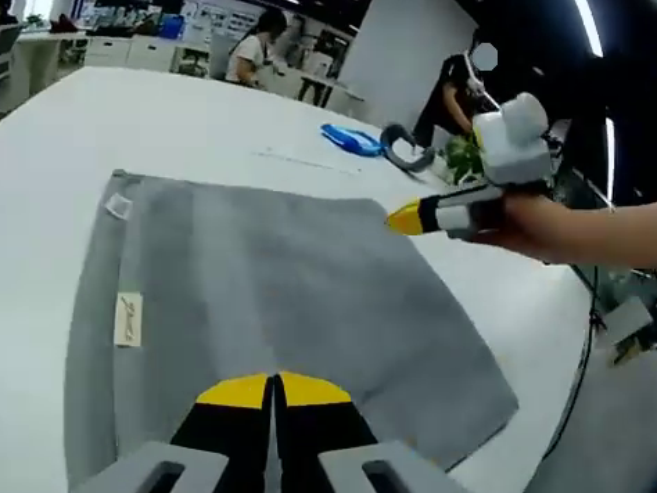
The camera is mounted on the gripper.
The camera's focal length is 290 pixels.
larger camera distance the spot at (97,371) or the spot at (75,35):
The spot at (75,35).
farther of the spot at (161,33) and the spot at (115,423):
The spot at (161,33).
deeper object, the spot at (451,123) vs the spot at (250,226):
The spot at (451,123).
viewer distance to the spot at (244,359):
17.7 cm.
distance between the spot at (115,423) and the spot at (451,123):
181.3 cm.
line length the spot at (250,226) to the spot at (161,33):
340.4 cm.
